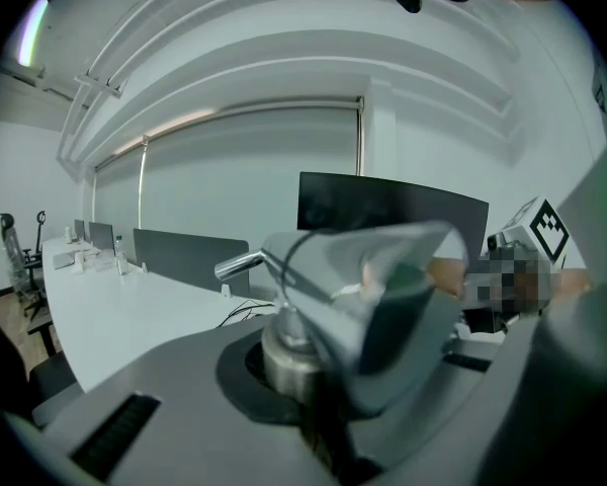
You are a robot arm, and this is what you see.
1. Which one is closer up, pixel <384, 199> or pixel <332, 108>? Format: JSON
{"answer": "pixel <384, 199>"}
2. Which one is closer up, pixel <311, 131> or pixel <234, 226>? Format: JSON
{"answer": "pixel <311, 131>"}
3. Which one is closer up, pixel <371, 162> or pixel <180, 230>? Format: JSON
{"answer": "pixel <371, 162>"}
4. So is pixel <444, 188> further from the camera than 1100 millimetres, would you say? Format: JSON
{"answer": false}
